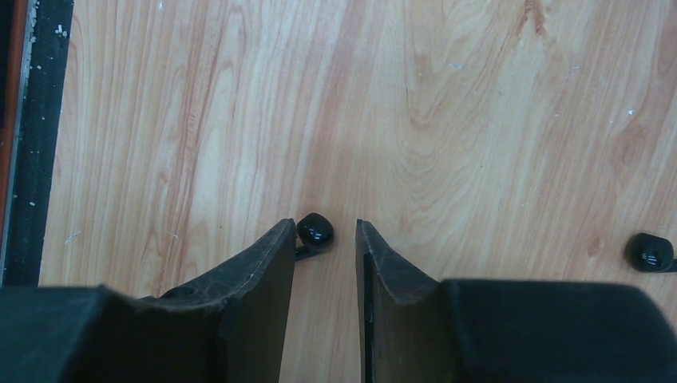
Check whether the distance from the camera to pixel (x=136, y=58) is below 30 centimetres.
Yes.
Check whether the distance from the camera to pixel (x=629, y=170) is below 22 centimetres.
Yes.
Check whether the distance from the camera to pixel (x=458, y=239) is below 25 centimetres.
Yes.
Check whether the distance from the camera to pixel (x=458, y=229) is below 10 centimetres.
No.
